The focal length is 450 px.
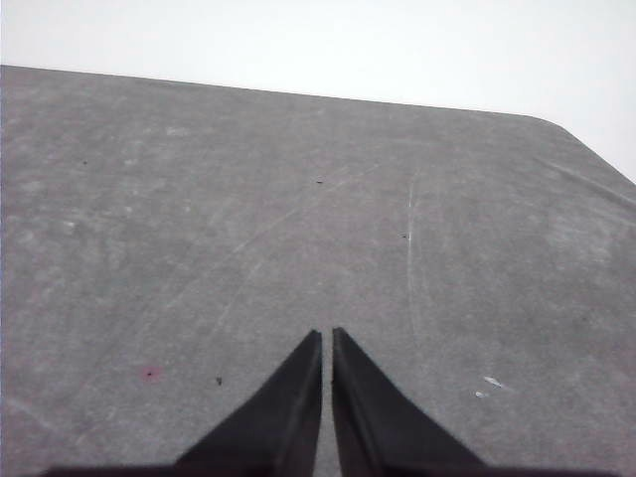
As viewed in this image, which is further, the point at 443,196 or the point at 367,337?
the point at 443,196

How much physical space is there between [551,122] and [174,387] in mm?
690

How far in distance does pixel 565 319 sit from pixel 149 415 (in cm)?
27.3

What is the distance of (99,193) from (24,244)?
83 millimetres

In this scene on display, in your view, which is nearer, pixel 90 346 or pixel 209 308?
pixel 90 346

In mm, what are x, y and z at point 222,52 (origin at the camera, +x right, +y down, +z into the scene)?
(-150, -266, 649)

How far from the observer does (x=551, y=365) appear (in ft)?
0.916

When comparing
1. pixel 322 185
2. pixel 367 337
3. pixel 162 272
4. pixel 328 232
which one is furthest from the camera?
pixel 322 185

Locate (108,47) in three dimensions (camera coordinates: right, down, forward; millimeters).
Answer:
(-311, -271, 645)

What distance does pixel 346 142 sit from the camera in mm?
547

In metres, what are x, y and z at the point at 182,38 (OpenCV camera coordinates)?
(-0.204, -0.281, 0.638)

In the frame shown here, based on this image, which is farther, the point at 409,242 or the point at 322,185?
the point at 322,185

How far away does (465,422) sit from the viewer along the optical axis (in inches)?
9.37

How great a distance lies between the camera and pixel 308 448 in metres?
0.091

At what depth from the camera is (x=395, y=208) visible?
0.425m

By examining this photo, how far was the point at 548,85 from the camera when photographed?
67.7 cm

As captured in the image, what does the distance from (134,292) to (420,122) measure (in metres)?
0.476

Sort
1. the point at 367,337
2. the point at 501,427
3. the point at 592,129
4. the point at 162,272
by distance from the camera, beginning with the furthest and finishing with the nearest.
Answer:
1. the point at 592,129
2. the point at 162,272
3. the point at 367,337
4. the point at 501,427

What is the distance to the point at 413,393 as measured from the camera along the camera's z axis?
0.823 feet

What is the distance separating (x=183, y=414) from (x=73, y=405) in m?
0.054

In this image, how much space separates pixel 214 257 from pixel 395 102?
1.534ft

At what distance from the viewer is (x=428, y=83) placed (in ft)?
2.221

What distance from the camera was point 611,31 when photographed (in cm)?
63.1
